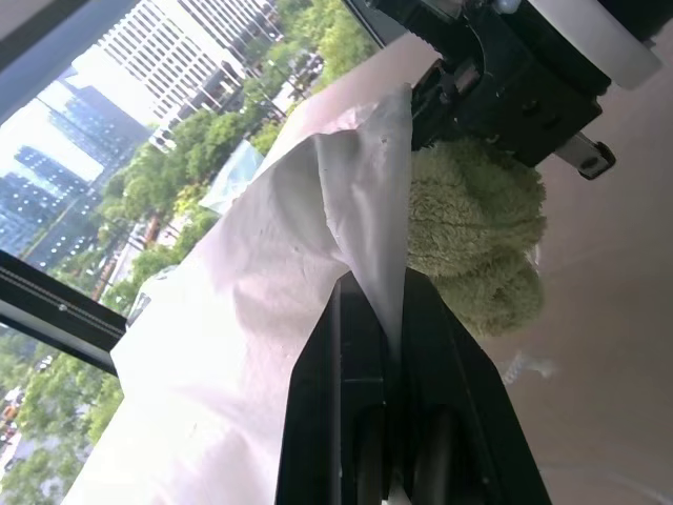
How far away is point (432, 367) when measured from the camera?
6.3 centimetres

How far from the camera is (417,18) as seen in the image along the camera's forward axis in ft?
0.415

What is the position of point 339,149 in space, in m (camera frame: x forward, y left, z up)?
(0.110, -0.001, 0.028)

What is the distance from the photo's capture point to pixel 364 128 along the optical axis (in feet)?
0.383

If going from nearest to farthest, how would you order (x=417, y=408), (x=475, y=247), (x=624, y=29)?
(x=417, y=408)
(x=624, y=29)
(x=475, y=247)

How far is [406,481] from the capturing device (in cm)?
6.4

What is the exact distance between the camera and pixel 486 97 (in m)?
0.119

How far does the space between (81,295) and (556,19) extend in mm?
808

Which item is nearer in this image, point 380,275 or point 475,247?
point 380,275

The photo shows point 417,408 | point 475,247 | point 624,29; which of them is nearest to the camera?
point 417,408

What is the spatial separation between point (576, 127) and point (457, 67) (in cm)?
4.0

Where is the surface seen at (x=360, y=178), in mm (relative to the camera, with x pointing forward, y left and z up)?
(99, -6, 18)

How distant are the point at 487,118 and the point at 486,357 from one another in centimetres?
8.3

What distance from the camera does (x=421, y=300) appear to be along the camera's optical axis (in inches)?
2.88

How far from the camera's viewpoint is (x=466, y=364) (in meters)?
0.064

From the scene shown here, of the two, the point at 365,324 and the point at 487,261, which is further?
the point at 487,261

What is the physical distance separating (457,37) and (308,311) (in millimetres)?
97

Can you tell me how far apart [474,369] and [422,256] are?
71mm

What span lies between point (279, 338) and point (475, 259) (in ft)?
0.225

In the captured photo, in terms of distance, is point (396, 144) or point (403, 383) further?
point (396, 144)

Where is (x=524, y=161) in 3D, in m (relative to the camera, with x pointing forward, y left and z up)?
(0.133, -0.061, 0.030)

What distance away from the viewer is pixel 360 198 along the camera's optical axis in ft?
0.302

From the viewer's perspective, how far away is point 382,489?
0.199 ft
